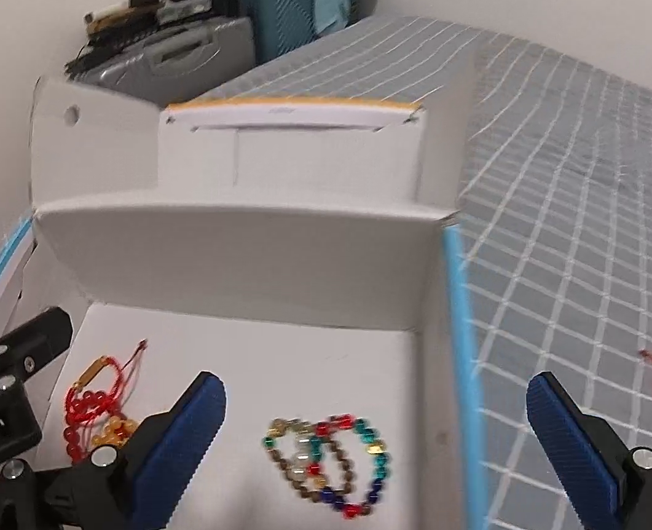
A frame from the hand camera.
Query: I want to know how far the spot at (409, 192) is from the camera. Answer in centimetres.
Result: 43.4 centimetres.
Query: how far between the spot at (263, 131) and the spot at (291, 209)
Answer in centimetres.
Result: 25.7 centimetres.
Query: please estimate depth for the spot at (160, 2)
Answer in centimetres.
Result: 70.9 centimetres.
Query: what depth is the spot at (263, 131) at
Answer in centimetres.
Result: 44.2 centimetres.
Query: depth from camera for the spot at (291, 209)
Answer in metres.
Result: 0.228 metres.
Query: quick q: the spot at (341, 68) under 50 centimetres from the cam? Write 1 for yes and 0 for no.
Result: 0
